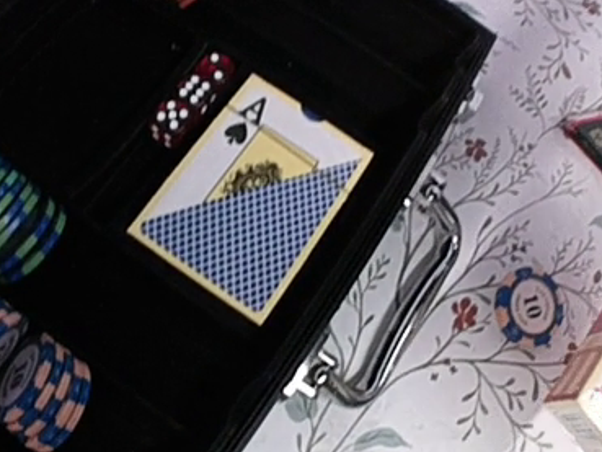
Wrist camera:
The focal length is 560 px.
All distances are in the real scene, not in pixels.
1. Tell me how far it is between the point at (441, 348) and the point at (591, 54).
~232 mm
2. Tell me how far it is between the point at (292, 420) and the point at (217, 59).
~163 mm
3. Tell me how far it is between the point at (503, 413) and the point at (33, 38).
~289 mm
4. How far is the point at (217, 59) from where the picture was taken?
~244 mm
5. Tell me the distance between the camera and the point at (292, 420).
~227 mm
